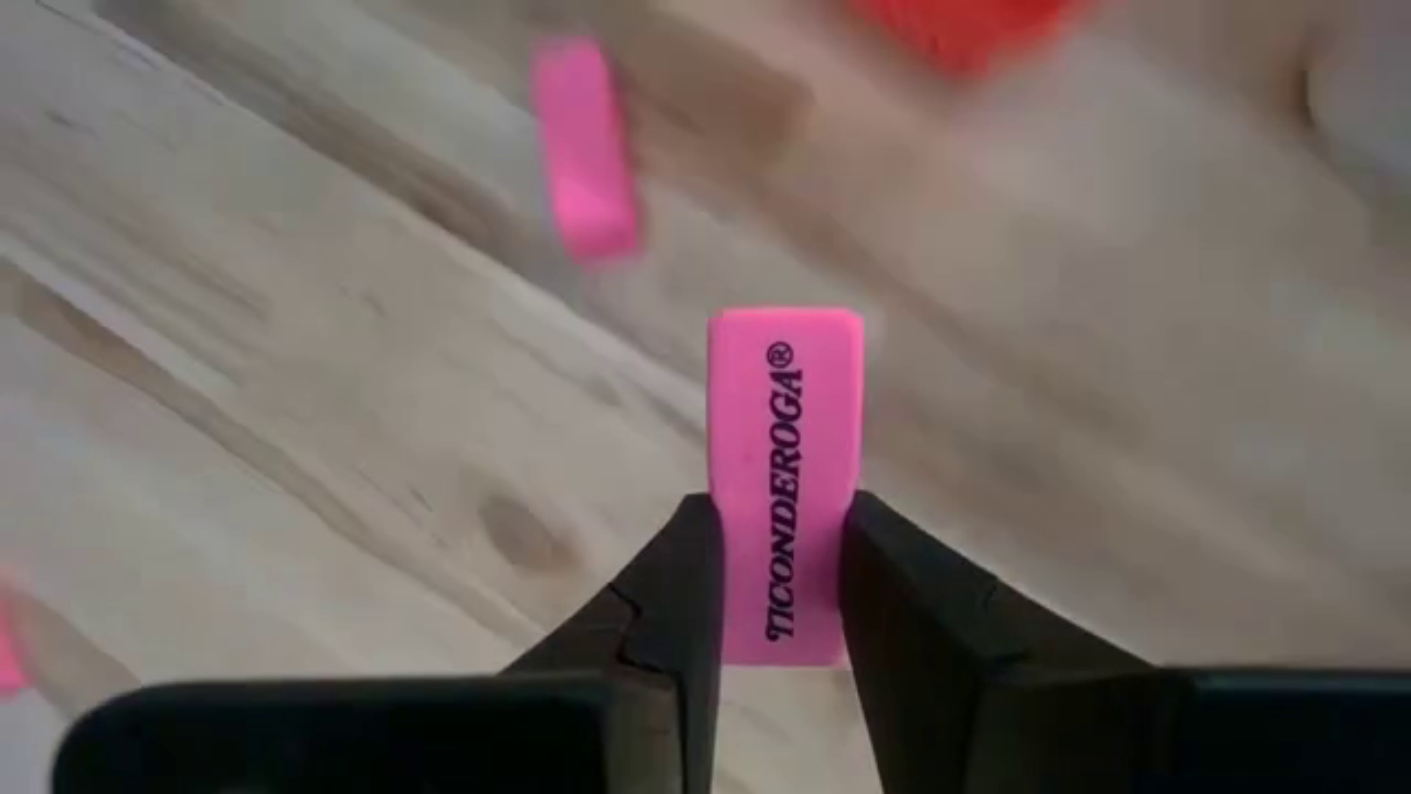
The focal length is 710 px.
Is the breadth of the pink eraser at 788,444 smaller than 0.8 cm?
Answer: no
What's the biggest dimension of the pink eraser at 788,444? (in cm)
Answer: Probably 5.0 cm.
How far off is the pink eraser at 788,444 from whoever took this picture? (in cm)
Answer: Close to 9.5 cm.
